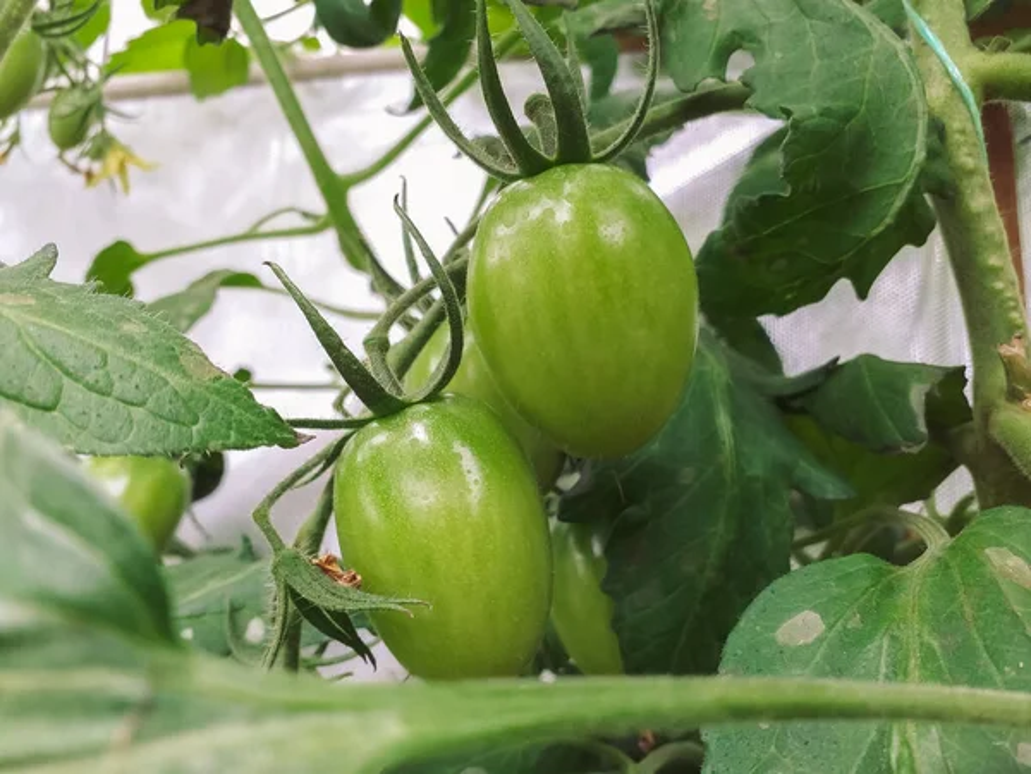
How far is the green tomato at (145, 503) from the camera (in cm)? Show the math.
Opposite edges: (87, 458), (166, 548)
Real span ~ 2.8 cm
Span in pixels = sqrt((166 - 87)**2 + (548 - 458)**2) = 120 px
Focal length ~ 850 px
Depth = focal length * real span / span in pixels = 850 * 2.8 / 120 = 19.8 cm
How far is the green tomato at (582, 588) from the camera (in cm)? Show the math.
Opposite edges: (566, 522), (592, 674)
Real span ~ 2.9 cm
Span in pixels = sqrt((592 - 566)**2 + (674 - 522)**2) = 154 px
Depth = focal length * real span / span in pixels = 850 * 2.9 / 154 = 16.0 cm
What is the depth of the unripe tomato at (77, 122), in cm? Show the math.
Opposite edges: (94, 86), (61, 151)
Real span ~ 2.4 cm
Span in pixels = sqrt((94 - 61)**2 + (151 - 86)**2) = 73 px
Depth = focal length * real span / span in pixels = 850 * 2.4 / 73 = 27.9 cm
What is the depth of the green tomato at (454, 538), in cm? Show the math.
Opposite edges: (445, 395), (445, 680)
Real span ~ 3.7 cm
Span in pixels = 680 - 395 = 285 px
Depth = focal length * real span / span in pixels = 850 * 3.7 / 285 = 11.0 cm
